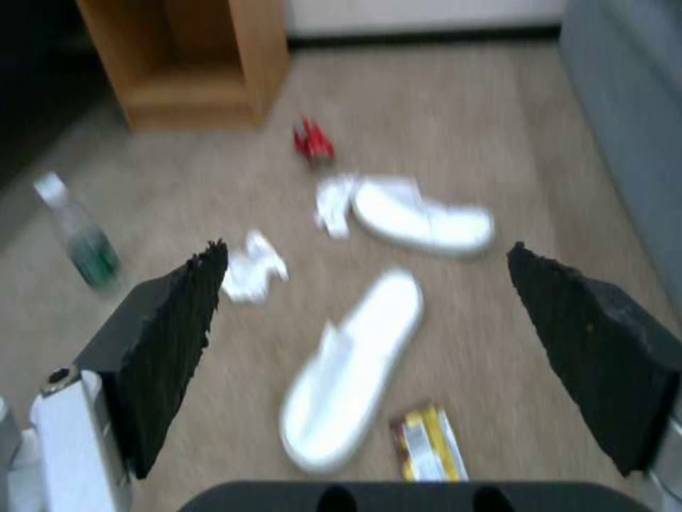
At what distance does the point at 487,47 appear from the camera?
1.064m

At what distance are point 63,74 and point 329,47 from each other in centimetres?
102.5

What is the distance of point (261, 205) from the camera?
73.6cm

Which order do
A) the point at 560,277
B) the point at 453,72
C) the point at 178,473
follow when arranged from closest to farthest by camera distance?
the point at 560,277 < the point at 178,473 < the point at 453,72

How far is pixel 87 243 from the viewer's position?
57.4 centimetres

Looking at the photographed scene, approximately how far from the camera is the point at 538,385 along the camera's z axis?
0.459m

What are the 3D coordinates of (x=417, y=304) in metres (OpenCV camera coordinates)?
(0.115, 0.055, 0.523)

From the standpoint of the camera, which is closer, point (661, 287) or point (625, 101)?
point (661, 287)

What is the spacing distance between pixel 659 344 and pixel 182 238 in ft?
2.427

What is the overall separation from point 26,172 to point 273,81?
26.87 inches

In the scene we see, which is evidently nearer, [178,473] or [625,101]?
[178,473]

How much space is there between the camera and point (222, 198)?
0.762 metres

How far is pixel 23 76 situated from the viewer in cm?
80.5

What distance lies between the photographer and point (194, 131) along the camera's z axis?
3.113ft

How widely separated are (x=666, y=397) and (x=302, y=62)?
1.194 m

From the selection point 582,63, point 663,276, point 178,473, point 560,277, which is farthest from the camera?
point 582,63

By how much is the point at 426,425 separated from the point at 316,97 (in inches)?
30.23

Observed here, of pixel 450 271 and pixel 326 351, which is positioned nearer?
pixel 326 351

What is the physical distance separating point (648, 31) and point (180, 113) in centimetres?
101.0

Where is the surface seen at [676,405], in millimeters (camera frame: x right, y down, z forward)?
(67, 22, 68)

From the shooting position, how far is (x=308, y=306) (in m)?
0.573

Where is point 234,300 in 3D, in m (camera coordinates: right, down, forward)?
(-0.185, 0.057, 0.594)

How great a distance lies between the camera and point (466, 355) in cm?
49.3
